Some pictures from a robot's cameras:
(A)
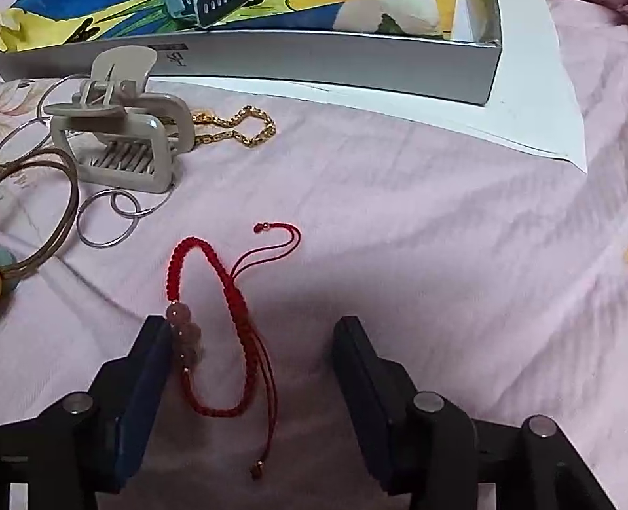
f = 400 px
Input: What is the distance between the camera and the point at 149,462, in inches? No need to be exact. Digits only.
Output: 4
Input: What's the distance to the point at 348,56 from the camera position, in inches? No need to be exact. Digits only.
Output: 7
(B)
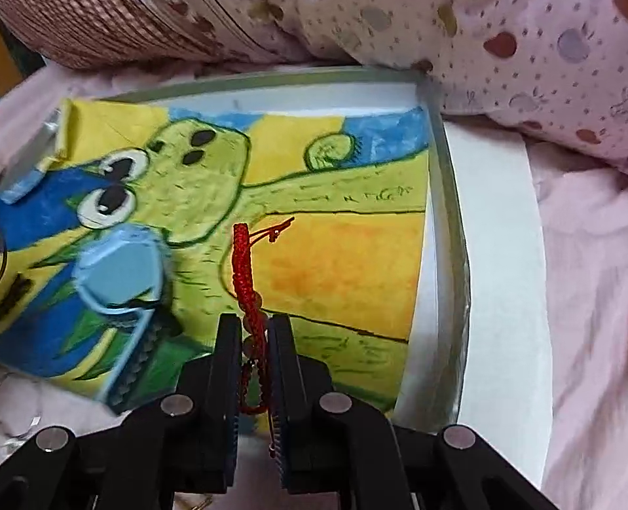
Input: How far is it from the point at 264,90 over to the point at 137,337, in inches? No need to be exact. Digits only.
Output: 9
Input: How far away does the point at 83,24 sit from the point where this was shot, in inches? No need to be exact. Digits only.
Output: 11
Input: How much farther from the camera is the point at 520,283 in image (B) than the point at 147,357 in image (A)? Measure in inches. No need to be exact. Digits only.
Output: 4
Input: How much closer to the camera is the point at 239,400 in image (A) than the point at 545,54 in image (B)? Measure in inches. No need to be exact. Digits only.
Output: 2
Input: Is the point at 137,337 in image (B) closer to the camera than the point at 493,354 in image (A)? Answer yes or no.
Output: No
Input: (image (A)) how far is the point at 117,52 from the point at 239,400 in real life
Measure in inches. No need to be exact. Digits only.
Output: 6
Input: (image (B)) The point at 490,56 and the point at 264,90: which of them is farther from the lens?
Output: point at 264,90
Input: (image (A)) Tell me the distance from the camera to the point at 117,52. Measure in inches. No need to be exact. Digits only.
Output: 6
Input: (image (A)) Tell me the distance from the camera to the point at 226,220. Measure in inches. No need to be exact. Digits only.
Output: 6
